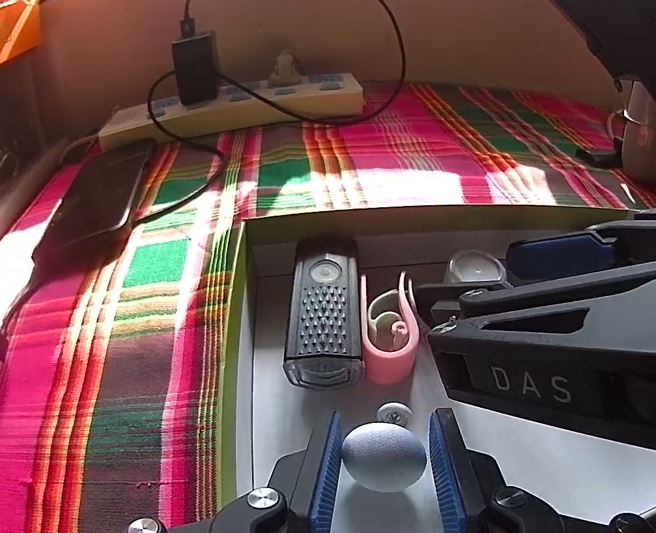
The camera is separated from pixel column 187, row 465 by 126 millimetres.
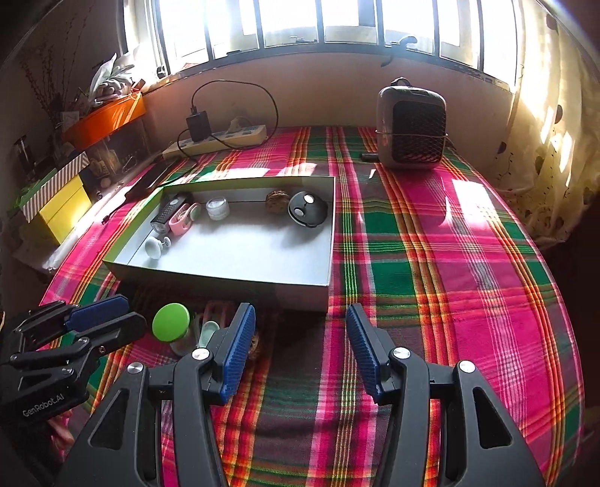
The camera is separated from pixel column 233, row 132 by 456 millimetres.
